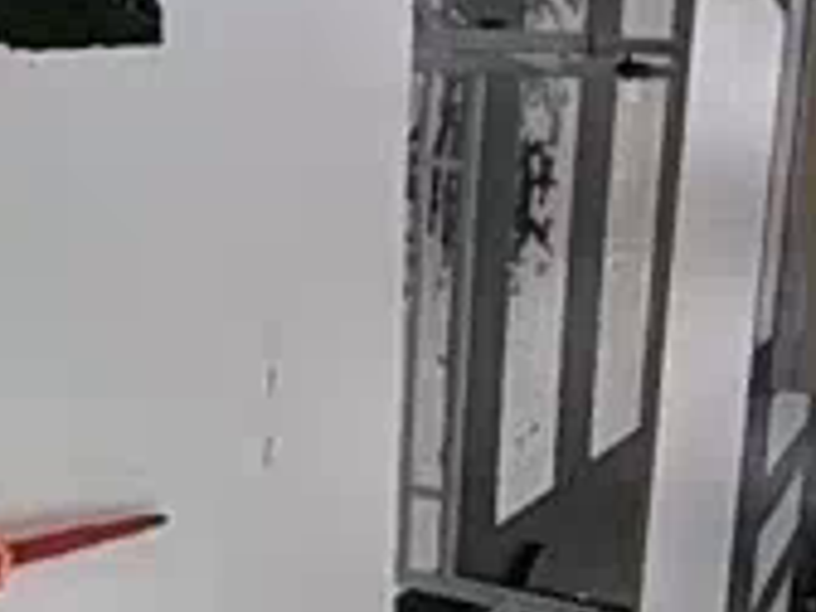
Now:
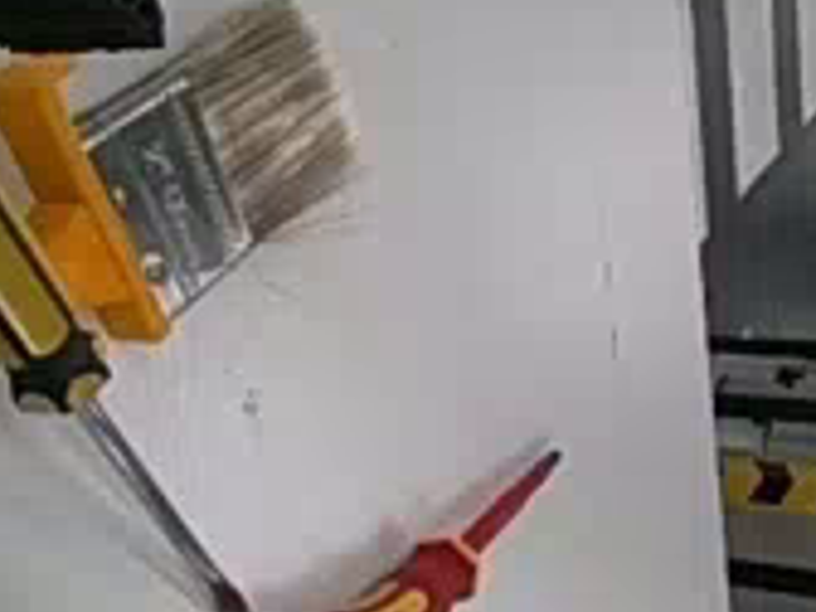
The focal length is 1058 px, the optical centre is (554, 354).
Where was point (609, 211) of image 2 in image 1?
[283, 324]
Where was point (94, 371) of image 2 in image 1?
out of view
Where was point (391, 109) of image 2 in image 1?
[25, 143]
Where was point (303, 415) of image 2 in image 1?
out of view
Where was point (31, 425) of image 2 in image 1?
out of view
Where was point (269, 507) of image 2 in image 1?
out of view
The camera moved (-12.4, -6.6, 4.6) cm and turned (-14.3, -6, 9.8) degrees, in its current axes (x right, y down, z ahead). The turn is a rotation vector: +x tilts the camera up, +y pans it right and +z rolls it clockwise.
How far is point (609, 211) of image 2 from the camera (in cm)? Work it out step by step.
In image 1: (283, 324)
Lens distortion: small
Corrected for the turn = (283, 324) rotated by (14.3, 6, -9.8) degrees = (367, 96)
Parallax in x = 367 − 609 = -242 px
Pixels from centre = 367 − 554 = -187 px
Depth = (focal length × move right − pixels from centre × move ahead) ÷ parallax = (1058 × (-12.4) − (-187) × 4.6) ÷ (-242) = (-13119.2 − (-860.2)) ÷ (-242) = -12259 ÷ (-242) = 50.7 cm
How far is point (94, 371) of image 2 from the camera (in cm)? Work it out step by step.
In image 1: out of view, so can't triangulate
Depth ≈ 20.5 cm
